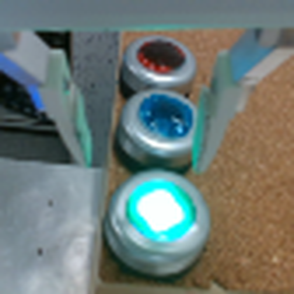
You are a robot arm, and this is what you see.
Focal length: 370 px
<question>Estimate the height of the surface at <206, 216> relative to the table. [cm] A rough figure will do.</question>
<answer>~3 cm.</answer>
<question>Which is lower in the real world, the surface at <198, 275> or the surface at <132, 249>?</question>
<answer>The surface at <198, 275>.</answer>
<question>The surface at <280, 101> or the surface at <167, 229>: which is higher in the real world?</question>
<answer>The surface at <167, 229>.</answer>
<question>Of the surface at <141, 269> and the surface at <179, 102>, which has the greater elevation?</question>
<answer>The surface at <179, 102>.</answer>
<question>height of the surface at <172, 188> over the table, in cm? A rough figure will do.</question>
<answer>~4 cm.</answer>
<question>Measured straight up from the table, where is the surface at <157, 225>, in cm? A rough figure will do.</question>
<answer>~4 cm.</answer>
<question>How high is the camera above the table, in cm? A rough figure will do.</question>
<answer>~24 cm.</answer>
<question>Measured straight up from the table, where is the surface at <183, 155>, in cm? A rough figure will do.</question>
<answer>~3 cm.</answer>
